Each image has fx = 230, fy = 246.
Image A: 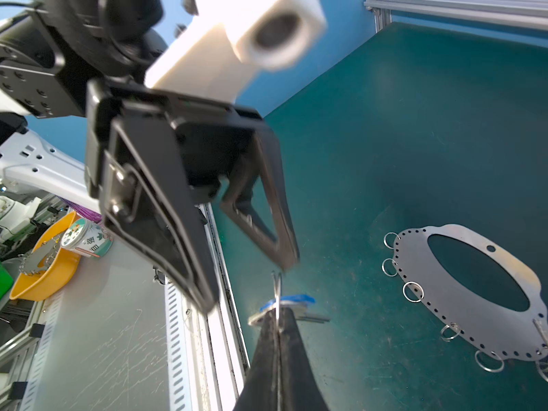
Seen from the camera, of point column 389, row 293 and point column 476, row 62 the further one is point column 476, row 62.
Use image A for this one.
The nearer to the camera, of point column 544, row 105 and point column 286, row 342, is point column 286, row 342.
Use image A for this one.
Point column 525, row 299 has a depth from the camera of 268 millimetres.
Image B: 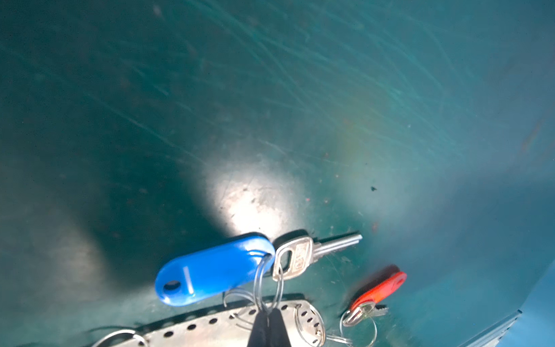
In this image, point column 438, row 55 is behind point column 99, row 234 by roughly 34 millimetres.
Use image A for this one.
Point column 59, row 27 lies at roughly 134 millimetres from the camera.
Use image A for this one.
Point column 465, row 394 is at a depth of 256 millimetres.
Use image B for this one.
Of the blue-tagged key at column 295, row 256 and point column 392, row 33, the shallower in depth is point column 392, row 33.
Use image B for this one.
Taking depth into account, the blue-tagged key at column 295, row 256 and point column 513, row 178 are 188 millimetres apart.
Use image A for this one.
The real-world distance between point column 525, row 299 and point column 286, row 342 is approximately 345 millimetres.
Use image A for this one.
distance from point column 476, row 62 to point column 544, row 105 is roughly 162 millimetres
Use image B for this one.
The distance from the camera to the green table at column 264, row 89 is 73 millimetres.
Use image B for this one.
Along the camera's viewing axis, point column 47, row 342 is 70 millimetres out.
